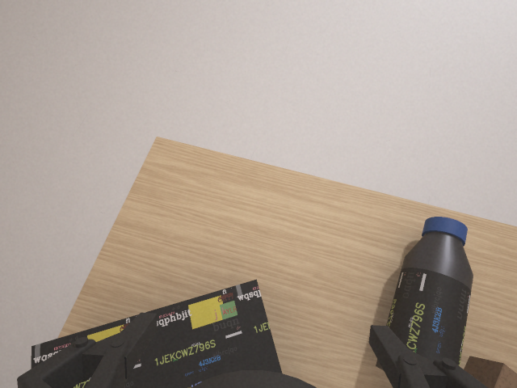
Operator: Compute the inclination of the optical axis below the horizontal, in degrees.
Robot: 67 degrees
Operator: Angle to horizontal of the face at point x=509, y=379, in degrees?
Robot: 0 degrees
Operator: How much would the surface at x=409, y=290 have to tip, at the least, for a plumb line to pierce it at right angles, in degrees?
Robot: 64 degrees
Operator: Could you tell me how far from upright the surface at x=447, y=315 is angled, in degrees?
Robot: 89 degrees
